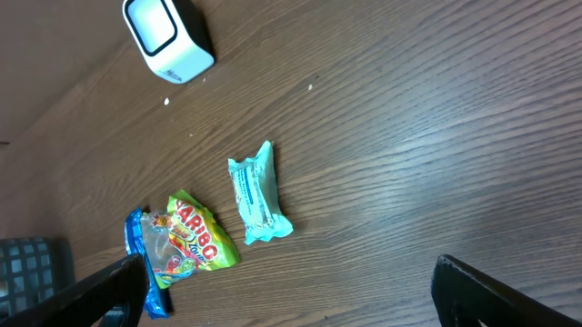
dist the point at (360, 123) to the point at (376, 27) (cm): 11
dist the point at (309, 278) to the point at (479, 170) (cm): 23
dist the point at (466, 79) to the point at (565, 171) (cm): 12
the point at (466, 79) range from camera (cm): 29
